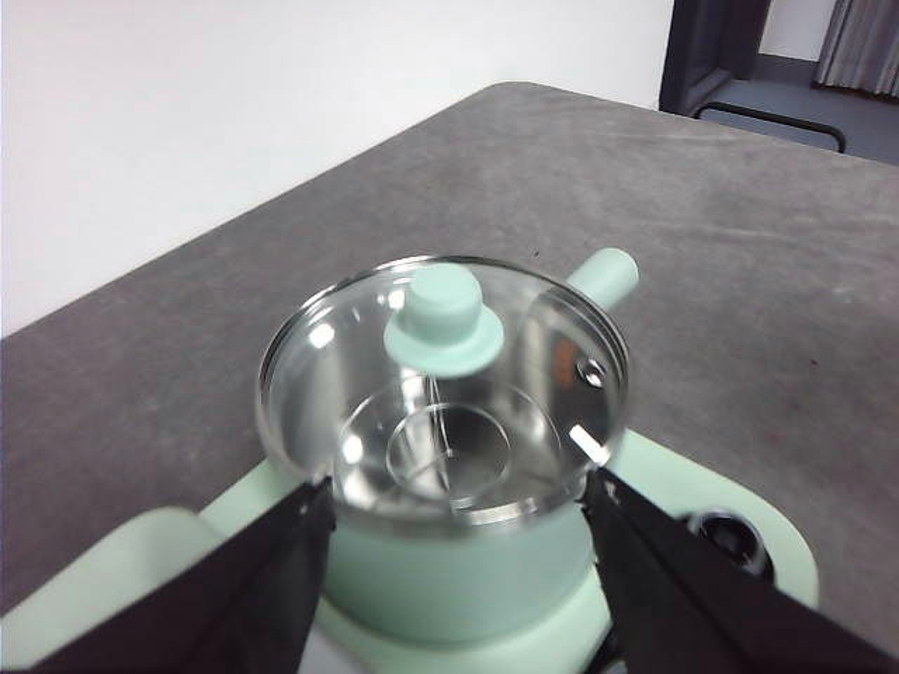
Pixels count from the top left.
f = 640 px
Please work out how wide the mint-green steamer pot seen at x=429, y=351 is. A rough figure will do. Use a full sentence.
=> The physical width of the mint-green steamer pot seen at x=429, y=351 comes out to 128 mm.
